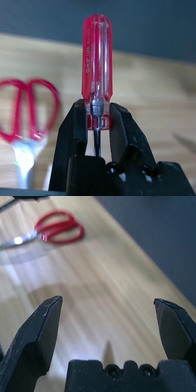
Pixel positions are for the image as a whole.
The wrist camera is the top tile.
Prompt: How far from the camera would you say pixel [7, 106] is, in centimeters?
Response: 19.7cm

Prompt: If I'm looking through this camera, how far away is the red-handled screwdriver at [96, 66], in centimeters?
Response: 12.0cm

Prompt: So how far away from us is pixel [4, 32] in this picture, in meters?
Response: 0.236m

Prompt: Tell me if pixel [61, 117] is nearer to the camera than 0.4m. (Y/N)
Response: Y

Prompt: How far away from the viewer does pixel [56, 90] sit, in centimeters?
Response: 22.7cm

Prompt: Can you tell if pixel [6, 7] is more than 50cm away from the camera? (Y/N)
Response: N

